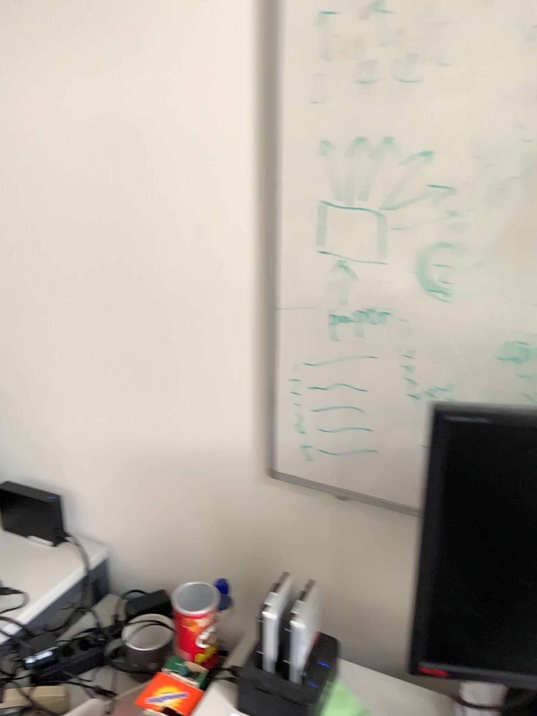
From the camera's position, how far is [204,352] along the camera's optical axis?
1134mm

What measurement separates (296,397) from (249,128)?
457mm

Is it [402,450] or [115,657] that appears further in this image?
[115,657]

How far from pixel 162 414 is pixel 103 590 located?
562 millimetres

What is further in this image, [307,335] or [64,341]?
[64,341]

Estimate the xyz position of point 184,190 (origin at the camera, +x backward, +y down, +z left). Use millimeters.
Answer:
(-1056, -284, 147)

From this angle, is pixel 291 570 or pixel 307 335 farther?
pixel 291 570

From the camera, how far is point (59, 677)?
44.9 inches

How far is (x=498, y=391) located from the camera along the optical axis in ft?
2.89

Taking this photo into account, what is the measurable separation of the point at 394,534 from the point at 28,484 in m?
0.95

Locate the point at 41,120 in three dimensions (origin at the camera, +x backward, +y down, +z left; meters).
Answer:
(-1.16, -0.45, 0.44)

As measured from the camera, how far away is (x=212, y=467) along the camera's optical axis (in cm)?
120

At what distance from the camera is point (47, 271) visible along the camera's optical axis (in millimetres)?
1272

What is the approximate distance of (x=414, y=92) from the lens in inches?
32.4

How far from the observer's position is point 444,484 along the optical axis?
0.66m

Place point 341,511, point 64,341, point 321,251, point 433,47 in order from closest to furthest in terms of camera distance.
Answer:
point 433,47 → point 321,251 → point 341,511 → point 64,341

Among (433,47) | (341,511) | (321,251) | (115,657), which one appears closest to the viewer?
(433,47)

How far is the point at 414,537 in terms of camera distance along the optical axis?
1.01 m

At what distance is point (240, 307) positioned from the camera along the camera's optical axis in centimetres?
107

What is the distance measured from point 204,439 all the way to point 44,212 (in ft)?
1.87

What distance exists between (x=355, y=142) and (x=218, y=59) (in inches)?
10.9

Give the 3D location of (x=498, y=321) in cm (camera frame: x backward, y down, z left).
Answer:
(-86, -4, -33)

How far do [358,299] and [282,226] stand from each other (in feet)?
0.56
